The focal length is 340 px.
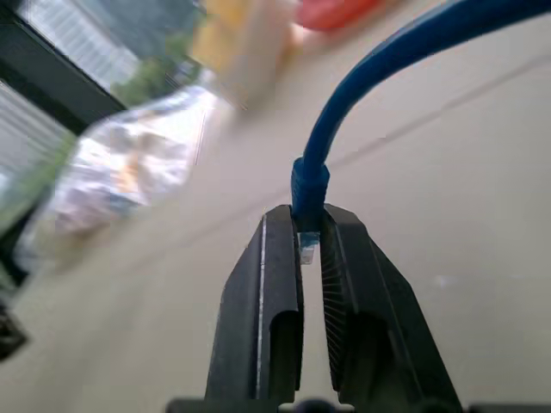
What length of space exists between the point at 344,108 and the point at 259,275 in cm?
3.8

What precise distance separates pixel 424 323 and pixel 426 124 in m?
0.163

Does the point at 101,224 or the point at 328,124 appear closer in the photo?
the point at 328,124

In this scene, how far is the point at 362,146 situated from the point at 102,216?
385 mm

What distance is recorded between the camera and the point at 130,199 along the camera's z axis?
446 mm

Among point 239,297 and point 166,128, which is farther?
point 166,128

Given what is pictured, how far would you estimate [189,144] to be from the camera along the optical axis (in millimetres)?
440

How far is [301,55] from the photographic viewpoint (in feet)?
1.229

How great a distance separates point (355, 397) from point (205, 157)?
35.5 centimetres

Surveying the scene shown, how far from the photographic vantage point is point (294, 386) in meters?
0.064

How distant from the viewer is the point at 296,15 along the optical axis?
37.6cm

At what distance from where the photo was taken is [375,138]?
8.44 inches

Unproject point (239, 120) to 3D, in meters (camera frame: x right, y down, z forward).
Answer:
(-0.036, -0.099, 0.389)

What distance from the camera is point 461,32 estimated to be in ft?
0.169

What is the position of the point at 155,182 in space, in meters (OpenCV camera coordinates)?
(-0.148, -0.030, 0.433)

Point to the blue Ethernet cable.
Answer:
(344, 112)

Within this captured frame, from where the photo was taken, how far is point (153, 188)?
0.429m

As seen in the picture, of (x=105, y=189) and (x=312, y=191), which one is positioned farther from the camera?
(x=105, y=189)
